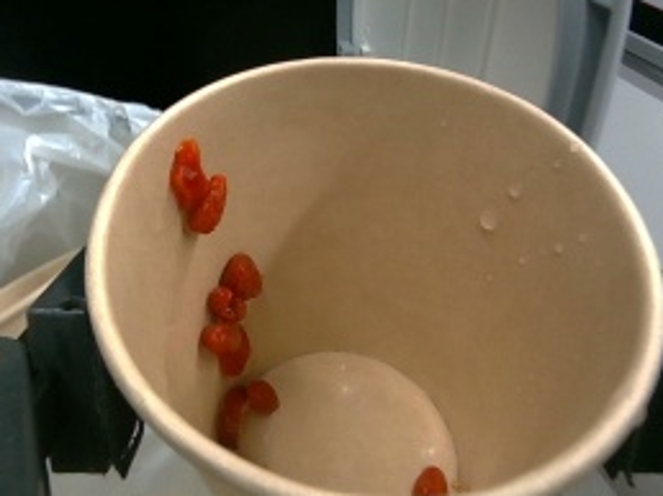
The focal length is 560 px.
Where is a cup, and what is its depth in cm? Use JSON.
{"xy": [433, 219], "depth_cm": 11.6}
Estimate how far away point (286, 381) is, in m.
0.152
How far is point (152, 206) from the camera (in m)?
0.084
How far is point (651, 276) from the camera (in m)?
0.069
